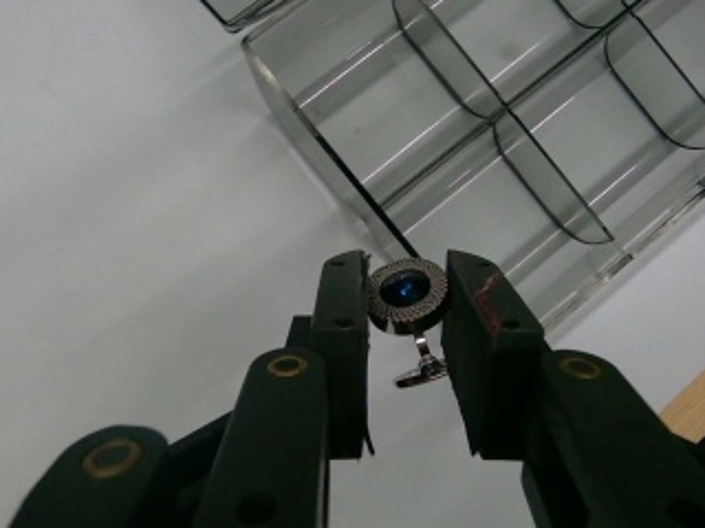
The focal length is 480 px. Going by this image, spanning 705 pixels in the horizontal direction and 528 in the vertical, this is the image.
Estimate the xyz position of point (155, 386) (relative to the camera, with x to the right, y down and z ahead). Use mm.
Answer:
(-71, 44, 172)

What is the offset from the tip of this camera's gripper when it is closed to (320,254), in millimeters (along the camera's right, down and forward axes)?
(-23, -11, 66)

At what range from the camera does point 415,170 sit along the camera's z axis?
18.2cm

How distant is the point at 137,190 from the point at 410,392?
126mm

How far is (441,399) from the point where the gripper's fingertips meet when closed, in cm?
8.2

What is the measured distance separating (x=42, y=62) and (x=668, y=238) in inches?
9.80

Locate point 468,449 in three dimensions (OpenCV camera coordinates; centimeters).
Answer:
(4.4, 7.0, 17.9)

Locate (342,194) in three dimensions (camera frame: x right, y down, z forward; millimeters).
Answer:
(-4, -26, 180)

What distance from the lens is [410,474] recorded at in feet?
0.58

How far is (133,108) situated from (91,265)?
0.195ft

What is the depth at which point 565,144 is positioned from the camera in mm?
187

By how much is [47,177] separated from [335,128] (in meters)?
0.11

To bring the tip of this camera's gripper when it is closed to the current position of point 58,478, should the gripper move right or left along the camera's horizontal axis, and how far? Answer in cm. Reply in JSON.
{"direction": "left", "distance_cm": 4.3}

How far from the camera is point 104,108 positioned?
0.18 m

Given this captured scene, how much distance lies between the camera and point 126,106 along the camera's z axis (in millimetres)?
177

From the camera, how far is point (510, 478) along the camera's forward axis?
17.9cm

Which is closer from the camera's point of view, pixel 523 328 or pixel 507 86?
pixel 523 328

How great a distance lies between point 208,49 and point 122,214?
7.0 centimetres

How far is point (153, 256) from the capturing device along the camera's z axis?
17.5 centimetres

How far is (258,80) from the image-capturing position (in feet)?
0.58

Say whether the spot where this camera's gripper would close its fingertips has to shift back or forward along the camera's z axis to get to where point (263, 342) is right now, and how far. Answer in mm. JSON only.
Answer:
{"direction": "forward", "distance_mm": 63}

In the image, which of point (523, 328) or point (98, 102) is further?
point (98, 102)

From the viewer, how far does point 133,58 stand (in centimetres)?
17.8

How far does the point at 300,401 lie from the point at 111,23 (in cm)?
17.8
